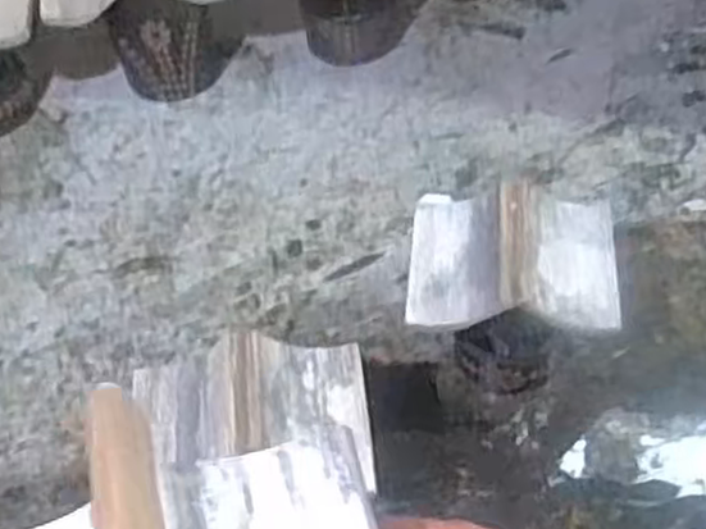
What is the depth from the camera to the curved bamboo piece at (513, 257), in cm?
58.7
